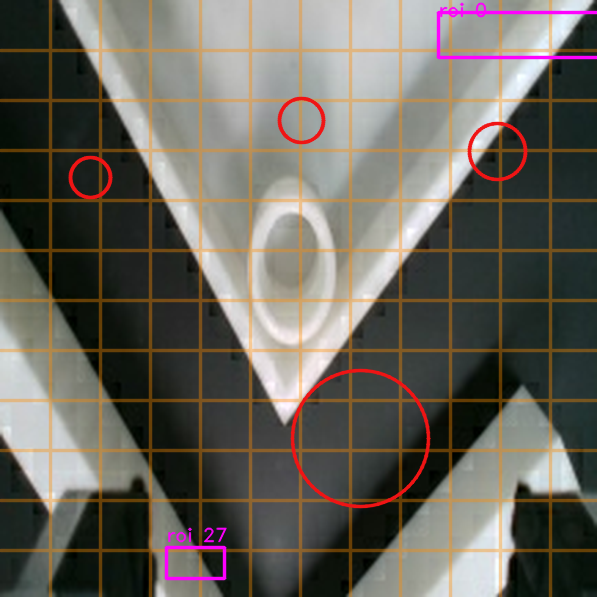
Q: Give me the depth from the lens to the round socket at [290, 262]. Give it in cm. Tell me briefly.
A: Approximately 18.6 cm.
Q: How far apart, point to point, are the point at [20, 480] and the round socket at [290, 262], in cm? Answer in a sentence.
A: It's about 13.6 cm.
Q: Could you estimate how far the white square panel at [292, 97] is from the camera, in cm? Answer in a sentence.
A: The white square panel at [292, 97] sits about 17.4 cm away.
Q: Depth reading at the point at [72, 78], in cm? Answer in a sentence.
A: The camera is 17.0 cm from the point at [72, 78].
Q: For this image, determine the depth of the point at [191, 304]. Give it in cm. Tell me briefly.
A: Somewhere near 18.8 cm.
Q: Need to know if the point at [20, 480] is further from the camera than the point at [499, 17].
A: yes
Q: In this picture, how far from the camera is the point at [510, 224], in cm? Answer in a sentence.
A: The point at [510, 224] sits about 18.8 cm away.
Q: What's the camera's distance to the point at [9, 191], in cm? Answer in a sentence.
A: That's 17.6 cm.
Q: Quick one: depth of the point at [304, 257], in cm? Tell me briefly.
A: Roughly 18.6 cm from the viewpoint.
